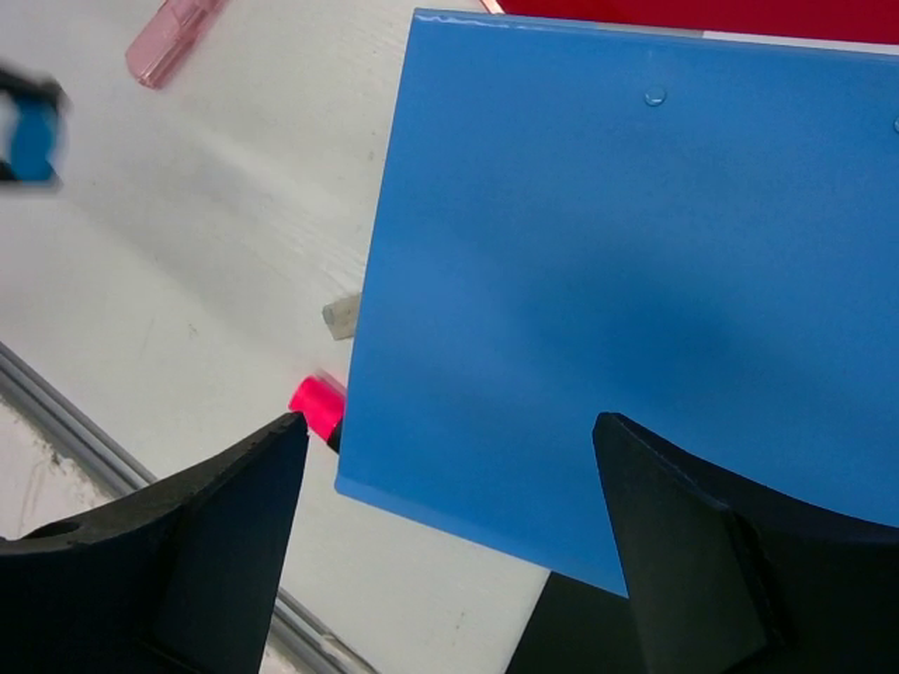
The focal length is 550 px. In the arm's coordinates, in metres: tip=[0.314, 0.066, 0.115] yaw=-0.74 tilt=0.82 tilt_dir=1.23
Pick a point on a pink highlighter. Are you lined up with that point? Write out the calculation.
Pink highlighter: at (183, 21)
Where the gripper would land if lowered vertically: (545, 368)
Error right in the image ~ -0.215 m
Error up in the image ~ 0.192 m
Image right, in the arm's axes = (cos(yaw), sin(yaw)) = (cos(-0.74), sin(-0.74)) = (0.738, -0.674)
Image up, in the arm's axes = (-sin(yaw), cos(yaw)) = (0.674, 0.738)
Move = error right * image right + error up * image up = -0.215 * (0.738, -0.674) + 0.192 * (0.674, 0.738) = (-0.029, 0.287) m
Goal = tip + move = (0.314, 0.066) + (-0.029, 0.287) = (0.285, 0.353) m
Length of the move = sqrt((-0.029)**2 + 0.287**2) = 0.288 m
Lined up (within 0.02 m)? 0.288 >= 0.02, so no
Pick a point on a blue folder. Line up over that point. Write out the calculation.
Blue folder: at (635, 225)
Where the gripper would land if lowered vertically: (545, 368)
Error right in the image ~ 0.038 m
Error up in the image ~ 0.062 m
Image right, in the arm's axes = (cos(yaw), sin(yaw)) = (cos(-0.74), sin(-0.74)) = (0.738, -0.674)
Image up, in the arm's axes = (-sin(yaw), cos(yaw)) = (0.674, 0.738)
Move = error right * image right + error up * image up = 0.038 * (0.738, -0.674) + 0.062 * (0.674, 0.738) = (0.070, 0.020) m
Goal = tip + move = (0.314, 0.066) + (0.070, 0.020) = (0.384, 0.086) m
Length of the move = sqrt(0.070**2 + 0.020**2) = 0.073 m
Lined up before moving (within 0.02 m)? 0.073 >= 0.02, so no
